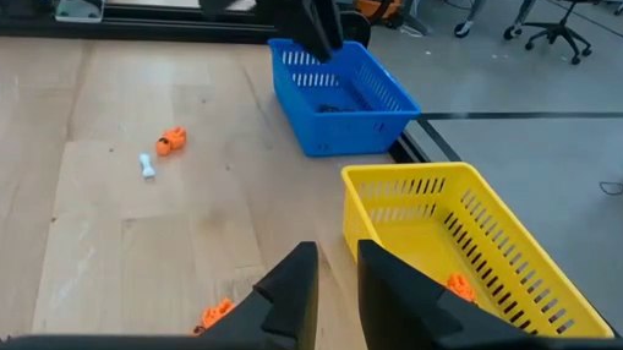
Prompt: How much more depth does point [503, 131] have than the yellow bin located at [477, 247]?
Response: By about 78.3 inches.

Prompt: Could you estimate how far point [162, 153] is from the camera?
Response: Looks like 13.6 inches.

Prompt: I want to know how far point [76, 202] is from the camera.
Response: Around 11.4 inches.

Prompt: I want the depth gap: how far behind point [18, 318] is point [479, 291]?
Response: 2.8 inches.

